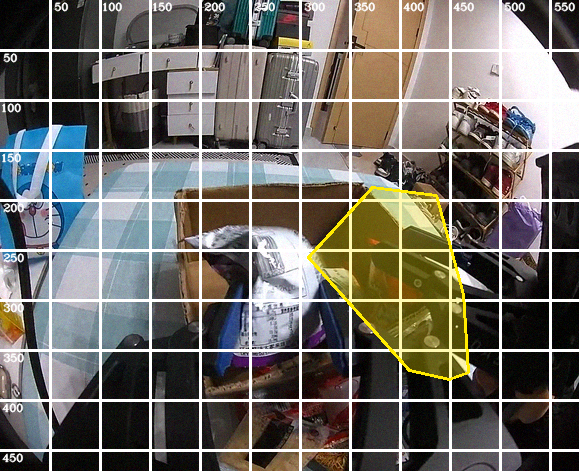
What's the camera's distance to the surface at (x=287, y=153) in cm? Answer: 196 centimetres.
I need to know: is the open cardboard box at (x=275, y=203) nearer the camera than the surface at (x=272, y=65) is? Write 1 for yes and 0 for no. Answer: 1
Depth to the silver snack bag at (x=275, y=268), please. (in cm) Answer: Its depth is about 11 centimetres.
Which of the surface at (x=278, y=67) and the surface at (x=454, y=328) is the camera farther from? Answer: The surface at (x=278, y=67), it's more distant.
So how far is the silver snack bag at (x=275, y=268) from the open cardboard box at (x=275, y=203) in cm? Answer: Looks like 16 centimetres.
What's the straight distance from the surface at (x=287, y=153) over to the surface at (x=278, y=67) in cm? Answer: Around 80 centimetres.
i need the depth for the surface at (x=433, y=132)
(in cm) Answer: I'd estimate 195 centimetres.
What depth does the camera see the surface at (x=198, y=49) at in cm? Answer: Roughly 119 centimetres from the viewpoint.
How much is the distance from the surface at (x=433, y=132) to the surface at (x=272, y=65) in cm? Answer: Looks like 190 centimetres.
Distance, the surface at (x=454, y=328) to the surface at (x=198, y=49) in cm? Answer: ~193 centimetres
